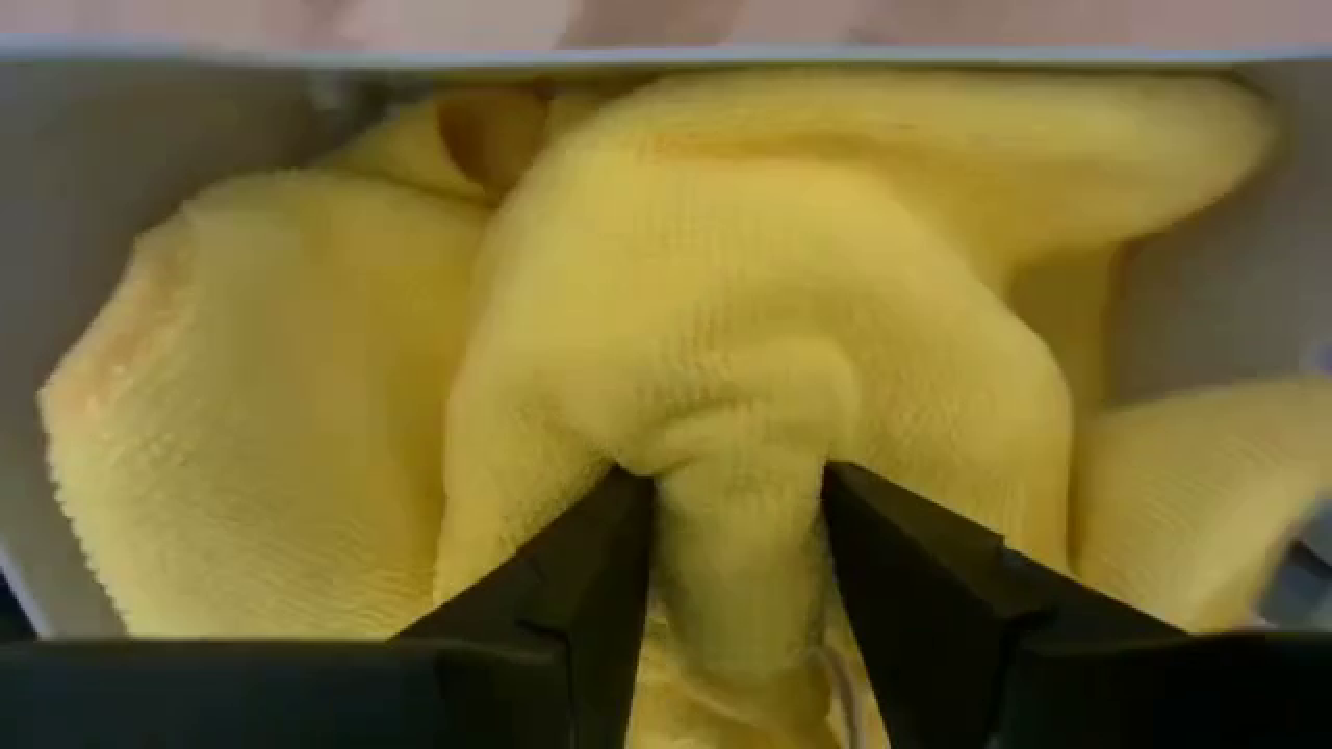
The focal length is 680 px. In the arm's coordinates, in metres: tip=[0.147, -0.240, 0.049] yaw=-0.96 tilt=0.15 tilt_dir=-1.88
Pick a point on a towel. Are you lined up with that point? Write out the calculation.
Towel: at (719, 279)
Spot straight below the gripper: (734, 498)
Offset right in the picture ≈ -0.004 m
Offset up in the picture ≈ 0.037 m
Picture right, in the arm's axes = (cos(yaw), sin(yaw)) = (cos(-0.96), sin(-0.96)) = (0.574, -0.819)
Picture up, in the arm's axes = (-sin(yaw), cos(yaw)) = (0.819, 0.574)
Move = offset right * picture right + offset up * picture up = -0.004 * (0.574, -0.819) + 0.037 * (0.819, 0.574) = (0.028, 0.025) m
Goal = tip + move = (0.147, -0.240) + (0.028, 0.025) = (0.175, -0.215) m
Distance to move = sqrt(0.028^2 + 0.025^2) = 0.038 m
Lined up (within 0.02 m)? 0.038 >= 0.02, so no
